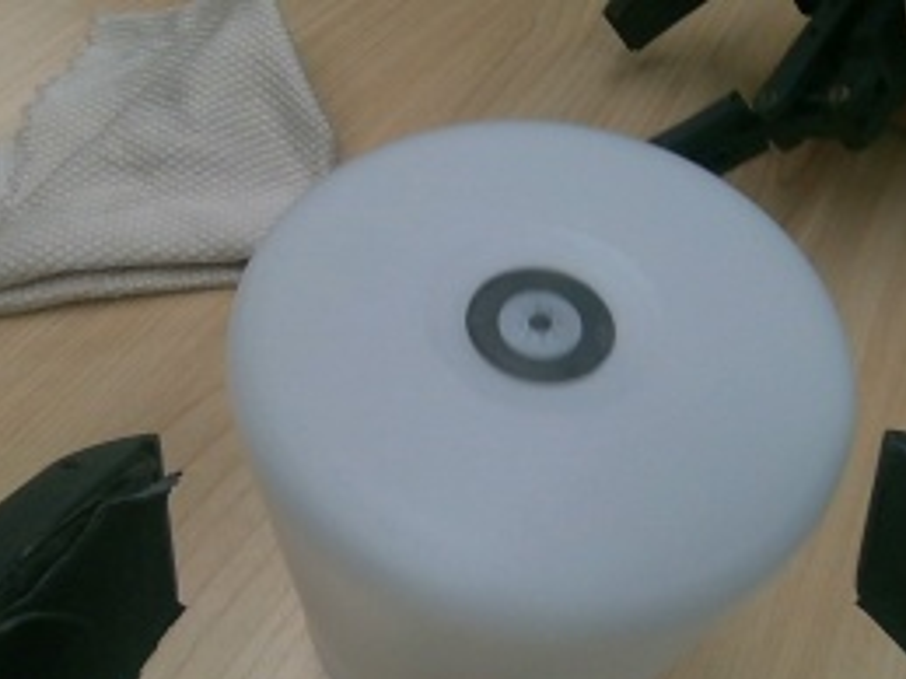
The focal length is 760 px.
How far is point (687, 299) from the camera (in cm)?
10.4
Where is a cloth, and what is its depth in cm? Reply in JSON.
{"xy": [127, 159], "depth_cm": 26.0}
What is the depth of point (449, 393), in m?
0.094
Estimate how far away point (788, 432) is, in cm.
9.4
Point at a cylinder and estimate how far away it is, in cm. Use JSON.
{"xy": [540, 435], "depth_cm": 9.1}
